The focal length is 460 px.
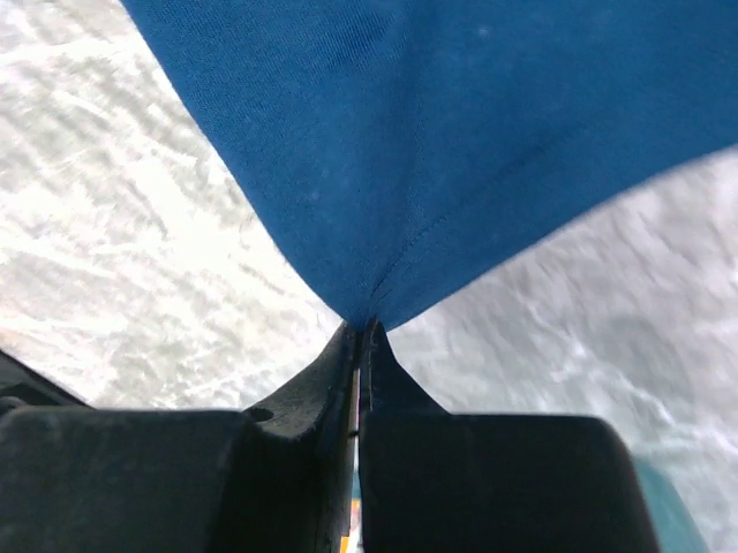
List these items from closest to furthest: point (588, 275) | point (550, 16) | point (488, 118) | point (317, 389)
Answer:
1. point (317, 389)
2. point (550, 16)
3. point (488, 118)
4. point (588, 275)

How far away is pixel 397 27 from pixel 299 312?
126 millimetres

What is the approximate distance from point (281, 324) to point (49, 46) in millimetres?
131

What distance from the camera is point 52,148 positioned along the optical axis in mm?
159

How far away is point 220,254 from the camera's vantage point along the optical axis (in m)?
0.185

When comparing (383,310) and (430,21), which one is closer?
(430,21)

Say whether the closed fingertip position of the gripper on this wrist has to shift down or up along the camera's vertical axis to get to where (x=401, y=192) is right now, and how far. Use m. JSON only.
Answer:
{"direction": "up", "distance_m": 0.047}

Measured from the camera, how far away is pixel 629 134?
0.432ft

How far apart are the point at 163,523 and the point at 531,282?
16.5cm

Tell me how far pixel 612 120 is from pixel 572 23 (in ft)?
0.103

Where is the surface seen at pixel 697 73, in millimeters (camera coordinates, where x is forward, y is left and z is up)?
(118, -84, 53)

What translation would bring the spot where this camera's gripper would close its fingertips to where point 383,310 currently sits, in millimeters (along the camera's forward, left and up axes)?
(1, -7, 6)

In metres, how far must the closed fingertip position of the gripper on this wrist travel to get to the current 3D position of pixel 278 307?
0.067

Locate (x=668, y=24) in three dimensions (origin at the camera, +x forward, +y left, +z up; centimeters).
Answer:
(11.1, -7.2, 6.2)

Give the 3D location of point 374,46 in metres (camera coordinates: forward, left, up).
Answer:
(0.124, 0.001, 0.063)

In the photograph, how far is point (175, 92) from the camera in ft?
0.460

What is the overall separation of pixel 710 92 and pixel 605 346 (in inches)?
4.36

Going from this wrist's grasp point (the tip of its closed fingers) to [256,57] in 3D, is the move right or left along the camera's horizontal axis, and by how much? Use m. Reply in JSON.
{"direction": "left", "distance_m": 0.030}

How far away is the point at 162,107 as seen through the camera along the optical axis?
144 millimetres

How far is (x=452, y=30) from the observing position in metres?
0.118

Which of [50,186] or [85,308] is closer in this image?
[50,186]

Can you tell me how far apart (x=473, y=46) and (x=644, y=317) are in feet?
0.423

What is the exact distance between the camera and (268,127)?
147mm

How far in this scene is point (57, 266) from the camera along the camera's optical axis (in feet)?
0.663

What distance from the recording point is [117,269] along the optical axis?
0.199 meters

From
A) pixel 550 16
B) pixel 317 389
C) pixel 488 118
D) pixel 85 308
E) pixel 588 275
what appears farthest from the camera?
pixel 85 308

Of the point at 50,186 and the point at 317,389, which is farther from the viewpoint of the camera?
the point at 50,186
